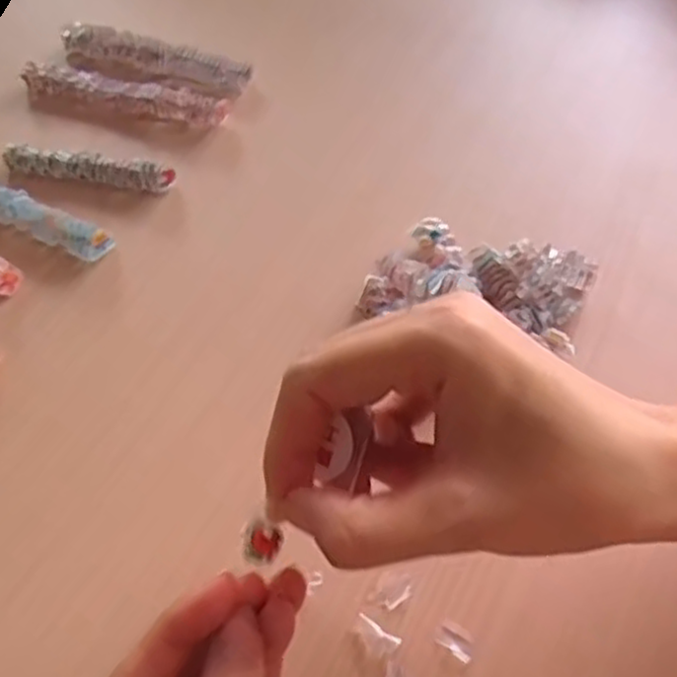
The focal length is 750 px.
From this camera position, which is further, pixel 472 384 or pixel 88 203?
pixel 88 203

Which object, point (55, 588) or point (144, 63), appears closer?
point (55, 588)

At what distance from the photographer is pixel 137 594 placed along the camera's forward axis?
1.040ft

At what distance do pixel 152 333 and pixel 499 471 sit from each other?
0.211 meters

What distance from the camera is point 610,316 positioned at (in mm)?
342

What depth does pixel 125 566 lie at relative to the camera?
31.9 centimetres

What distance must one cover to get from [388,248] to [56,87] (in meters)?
0.231

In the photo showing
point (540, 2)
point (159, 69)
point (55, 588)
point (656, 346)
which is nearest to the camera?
point (55, 588)

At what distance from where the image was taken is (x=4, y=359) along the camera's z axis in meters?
0.340

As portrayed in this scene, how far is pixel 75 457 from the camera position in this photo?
32.9cm

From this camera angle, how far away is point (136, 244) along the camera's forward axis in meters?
0.380

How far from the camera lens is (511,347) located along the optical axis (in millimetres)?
210

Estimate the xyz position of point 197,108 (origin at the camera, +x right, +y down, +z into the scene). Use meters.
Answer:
(-0.079, -0.130, 0.419)

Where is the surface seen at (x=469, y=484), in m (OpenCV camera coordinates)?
(0.035, 0.039, 0.201)

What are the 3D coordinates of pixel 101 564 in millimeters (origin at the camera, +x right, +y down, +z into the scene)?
(-100, 95, 317)

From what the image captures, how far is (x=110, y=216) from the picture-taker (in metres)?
0.389

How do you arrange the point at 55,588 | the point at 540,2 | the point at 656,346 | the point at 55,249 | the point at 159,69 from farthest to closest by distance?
the point at 540,2, the point at 159,69, the point at 55,249, the point at 656,346, the point at 55,588

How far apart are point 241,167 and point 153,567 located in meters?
0.218

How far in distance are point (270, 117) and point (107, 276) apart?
142 millimetres

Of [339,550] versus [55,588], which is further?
[55,588]

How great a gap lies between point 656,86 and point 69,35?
0.364 m

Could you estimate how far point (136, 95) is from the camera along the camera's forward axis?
0.429 metres

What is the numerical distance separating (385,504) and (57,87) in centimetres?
35.9
